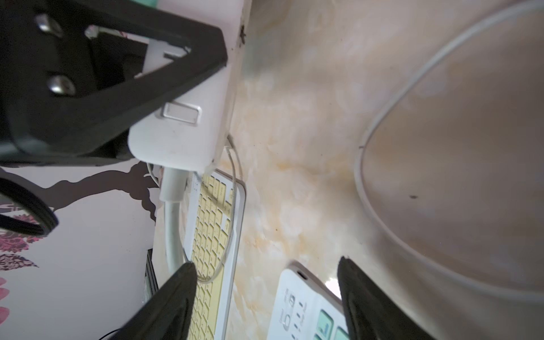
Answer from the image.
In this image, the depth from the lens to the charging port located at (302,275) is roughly 0.141 meters.
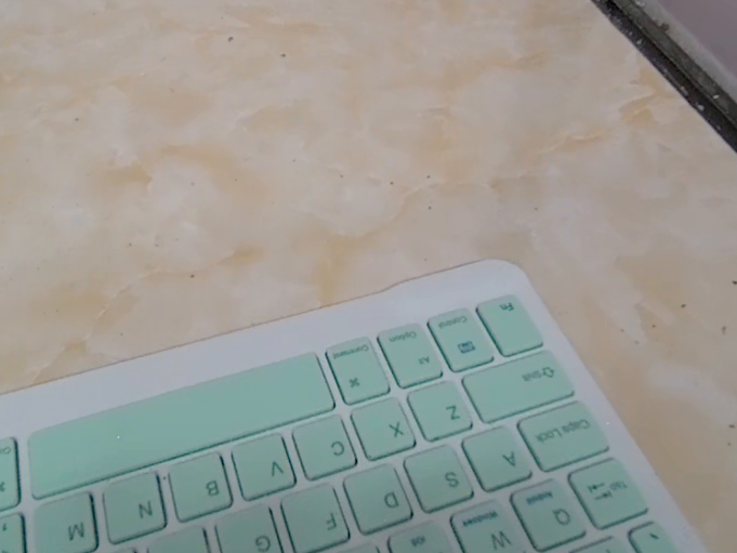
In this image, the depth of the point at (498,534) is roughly 0.193 meters.
